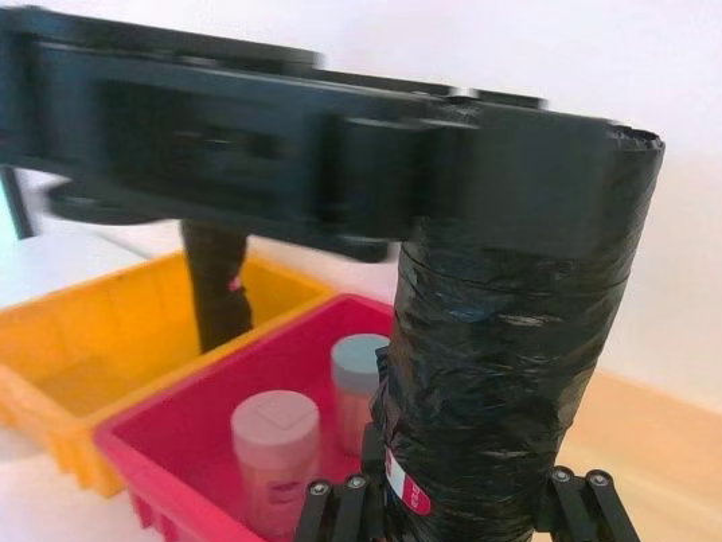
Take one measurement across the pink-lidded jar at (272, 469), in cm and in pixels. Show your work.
Actual size ≈ 4.3 cm
Endpoints: (241, 469), (316, 469)
Size in the image = 316 - 241 = 75 px
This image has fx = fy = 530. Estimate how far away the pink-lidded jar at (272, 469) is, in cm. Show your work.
Distance from the camera = focal length * actual size / size in the image = 530 * 4.3 / 75 = 30.4 cm
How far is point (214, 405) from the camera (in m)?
0.376
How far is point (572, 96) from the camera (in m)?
0.344
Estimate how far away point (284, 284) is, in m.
0.506
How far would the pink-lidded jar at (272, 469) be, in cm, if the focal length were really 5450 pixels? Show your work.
Distance from the camera = focal length * actual size / size in the image = 5450 * 4.3 / 75 = 312.5 cm
